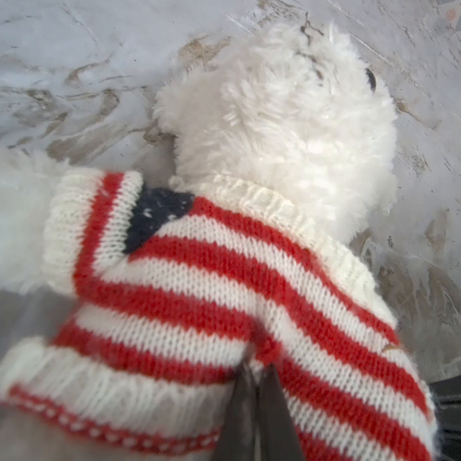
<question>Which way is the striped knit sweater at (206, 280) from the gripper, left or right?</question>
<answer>left</answer>
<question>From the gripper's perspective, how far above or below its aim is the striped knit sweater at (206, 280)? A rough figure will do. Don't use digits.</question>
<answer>up: three centimetres</answer>
